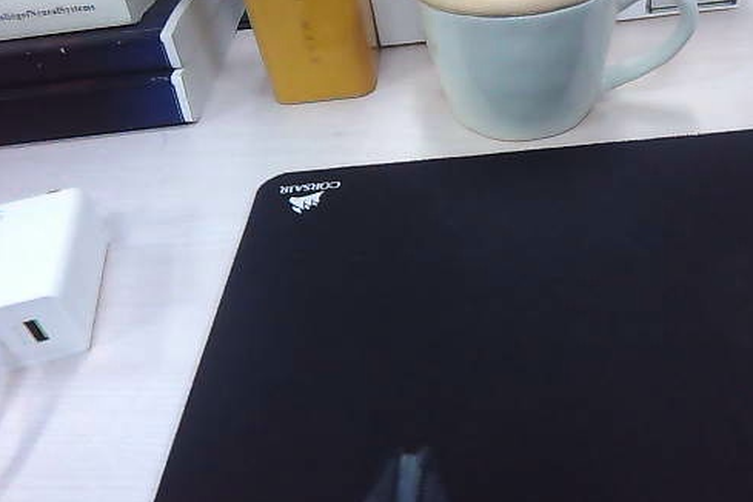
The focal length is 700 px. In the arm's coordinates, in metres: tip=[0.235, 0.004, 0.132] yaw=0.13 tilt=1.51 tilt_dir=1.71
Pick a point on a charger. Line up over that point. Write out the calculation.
Charger: at (33, 271)
Spot straight below the gripper: below the picture
Error right in the picture ~ -0.181 m
Error up in the picture ~ 0.150 m
Picture right, in the arm's axes = (cos(yaw), sin(yaw)) = (cos(0.13), sin(0.13)) = (0.992, 0.130)
Picture up, in the arm's axes = (-sin(yaw), cos(yaw)) = (-0.130, 0.992)
Move = error right * picture right + error up * picture up = -0.181 * (0.992, 0.130) + 0.150 * (-0.130, 0.992) = (-0.199, 0.125) m
Target = tip + move = (0.235, 0.004) + (-0.199, 0.125) = (0.036, 0.129) m
Length of the move = sqrt((-0.199)**2 + 0.125**2) = 0.235 m
Lined up to begin with (within 0.02 m)? 0.235 >= 0.02, so no
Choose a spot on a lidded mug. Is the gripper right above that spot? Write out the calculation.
Lidded mug: at (527, 26)
Spot straight below the gripper: below the picture
Error right in the picture ~ 0.022 m
Error up in the picture ~ 0.241 m
Picture right, in the arm's axes = (cos(yaw), sin(yaw)) = (cos(0.13), sin(0.13)) = (0.992, 0.130)
Picture up, in the arm's axes = (-sin(yaw), cos(yaw)) = (-0.130, 0.992)
Move = error right * picture right + error up * picture up = 0.022 * (0.992, 0.130) + 0.241 * (-0.130, 0.992) = (-0.010, 0.242) m
Target = tip + move = (0.235, 0.004) + (-0.010, 0.242) = (0.225, 0.246) m
Length of the move = sqrt((-0.010)**2 + 0.242**2) = 0.242 m
Lined up (within 0.02 m)? 0.242 >= 0.02, so no
